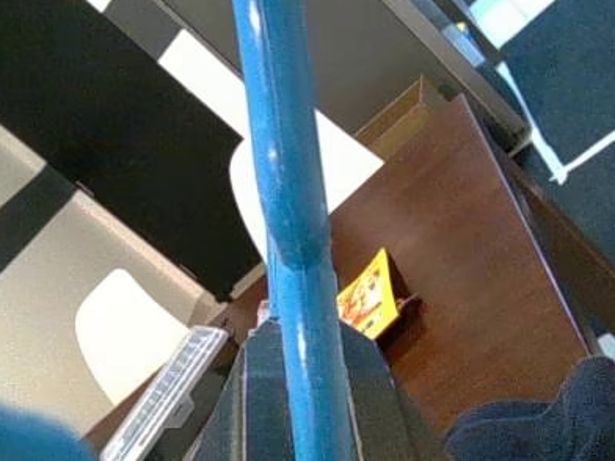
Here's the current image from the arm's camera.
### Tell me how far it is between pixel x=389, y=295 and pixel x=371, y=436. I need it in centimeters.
34.5 cm

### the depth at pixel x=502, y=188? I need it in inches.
16.9 in

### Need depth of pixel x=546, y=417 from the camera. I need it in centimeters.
24.8 cm

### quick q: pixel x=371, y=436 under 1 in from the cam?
No

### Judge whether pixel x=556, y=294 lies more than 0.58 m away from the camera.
No

